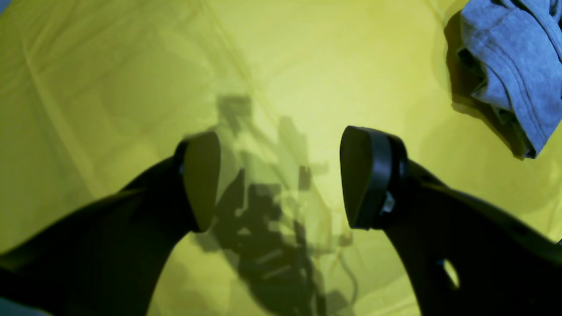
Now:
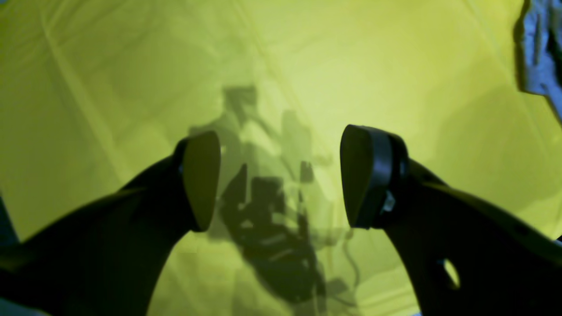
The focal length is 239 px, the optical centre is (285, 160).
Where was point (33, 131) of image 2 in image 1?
[13, 157]
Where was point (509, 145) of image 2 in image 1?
[489, 160]
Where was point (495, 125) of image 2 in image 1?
[475, 142]
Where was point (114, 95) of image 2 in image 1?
[96, 120]
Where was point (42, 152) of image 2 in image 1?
[23, 179]
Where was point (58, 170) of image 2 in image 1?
[39, 196]
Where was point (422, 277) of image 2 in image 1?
on the gripper
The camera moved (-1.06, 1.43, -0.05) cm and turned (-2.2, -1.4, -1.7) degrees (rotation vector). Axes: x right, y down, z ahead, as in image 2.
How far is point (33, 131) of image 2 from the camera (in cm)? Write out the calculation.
Same point in image 1: (13, 157)
Lens distortion: too large to triangulate
Depth ≈ 33.5 cm
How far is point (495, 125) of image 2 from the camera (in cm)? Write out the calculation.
Same point in image 1: (475, 142)
Lens distortion: small
Corrected for the turn = (475, 142) rotated by (2.2, 1.4, 1.7) degrees = (486, 138)
Disparity in y = 138 - 125 = 13 px
Pixels from centre = 138 - 160 = -22 px
Depth = (focal length * move down - pixels from centre * move ahead) / disparity = (239 * 1.43 - (-22) * (-0.05)) / 13 = (341.77 - 1.1) / 13 = 340.67 / 13 = 26.2 cm
